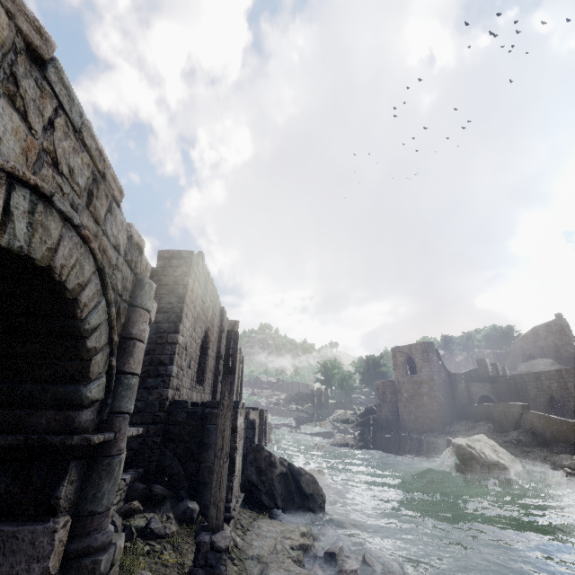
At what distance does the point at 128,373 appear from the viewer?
5168 mm

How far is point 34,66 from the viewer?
2777 mm

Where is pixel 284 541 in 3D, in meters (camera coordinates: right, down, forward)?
(-0.10, 7.69, 8.71)

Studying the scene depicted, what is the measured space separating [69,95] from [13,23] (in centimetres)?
78

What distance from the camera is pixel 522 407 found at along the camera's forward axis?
92.7 ft

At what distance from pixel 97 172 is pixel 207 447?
795 cm

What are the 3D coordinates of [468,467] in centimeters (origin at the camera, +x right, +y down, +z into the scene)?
(1299, 1292, 2062)

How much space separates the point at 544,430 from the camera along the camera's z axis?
85.3ft

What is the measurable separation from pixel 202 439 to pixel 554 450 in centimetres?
3088

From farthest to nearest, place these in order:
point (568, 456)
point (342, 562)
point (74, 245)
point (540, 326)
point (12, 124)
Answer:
point (540, 326)
point (568, 456)
point (342, 562)
point (74, 245)
point (12, 124)

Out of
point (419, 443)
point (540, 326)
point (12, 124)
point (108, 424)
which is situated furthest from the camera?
point (540, 326)

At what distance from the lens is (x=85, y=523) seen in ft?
13.8

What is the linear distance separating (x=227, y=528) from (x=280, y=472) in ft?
26.6

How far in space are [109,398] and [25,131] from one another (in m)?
3.92

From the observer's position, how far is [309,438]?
39.5 meters

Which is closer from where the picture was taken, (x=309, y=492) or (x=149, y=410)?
(x=149, y=410)

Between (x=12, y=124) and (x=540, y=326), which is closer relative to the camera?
(x=12, y=124)

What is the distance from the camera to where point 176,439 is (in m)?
8.89

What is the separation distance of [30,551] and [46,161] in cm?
463

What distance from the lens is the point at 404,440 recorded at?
35.6 meters

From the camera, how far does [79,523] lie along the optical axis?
13.7 feet

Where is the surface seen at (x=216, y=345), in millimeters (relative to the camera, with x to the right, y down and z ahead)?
(-4703, 3864, 19172)
